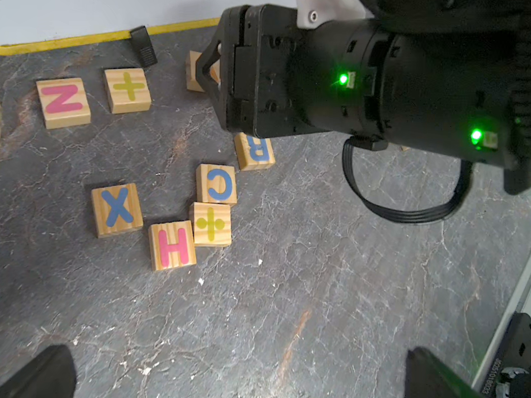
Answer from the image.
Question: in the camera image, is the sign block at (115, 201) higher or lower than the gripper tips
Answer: higher

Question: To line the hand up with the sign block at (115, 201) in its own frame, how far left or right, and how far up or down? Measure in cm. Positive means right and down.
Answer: -8.3, 3.2

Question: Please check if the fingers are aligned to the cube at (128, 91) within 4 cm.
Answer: no

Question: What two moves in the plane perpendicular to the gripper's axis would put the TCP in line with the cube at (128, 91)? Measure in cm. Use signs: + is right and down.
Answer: -8.3, -2.3

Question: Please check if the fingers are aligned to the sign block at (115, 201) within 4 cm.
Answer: no

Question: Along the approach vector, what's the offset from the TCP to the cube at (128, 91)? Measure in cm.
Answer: 19.9

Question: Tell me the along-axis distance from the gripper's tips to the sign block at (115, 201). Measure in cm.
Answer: 13.8

